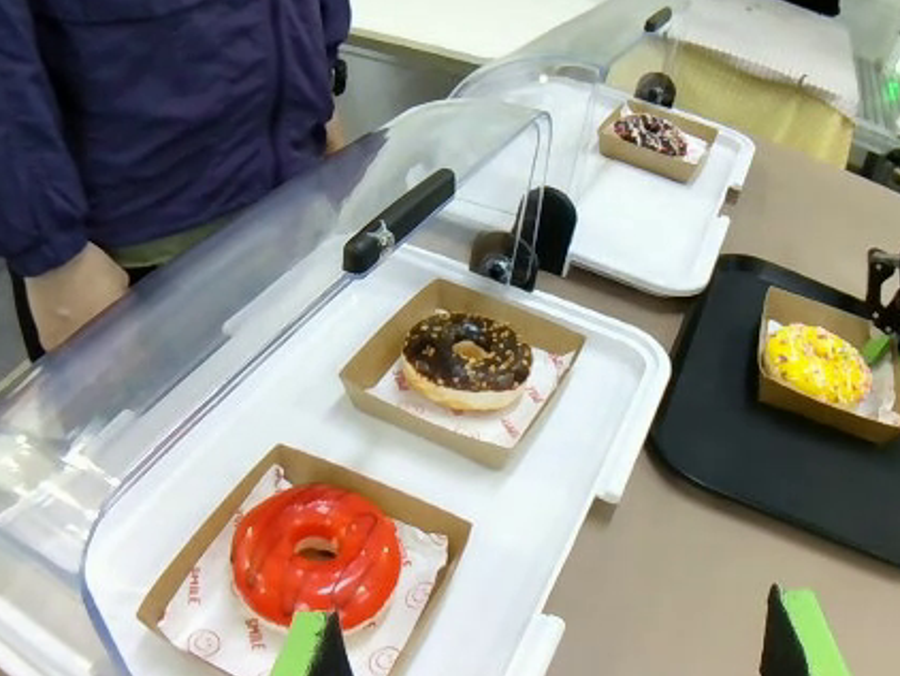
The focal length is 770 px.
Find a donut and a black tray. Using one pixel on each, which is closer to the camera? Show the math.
Donut: pixel (314, 549), depth ≈ 41.0 cm
Black tray: pixel (888, 502), depth ≈ 54.8 cm
Compare the depths: 41.0 < 54.8
Closer to the camera: donut
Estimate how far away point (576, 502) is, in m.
0.495
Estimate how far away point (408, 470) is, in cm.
49.3
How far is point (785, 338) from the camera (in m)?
0.640
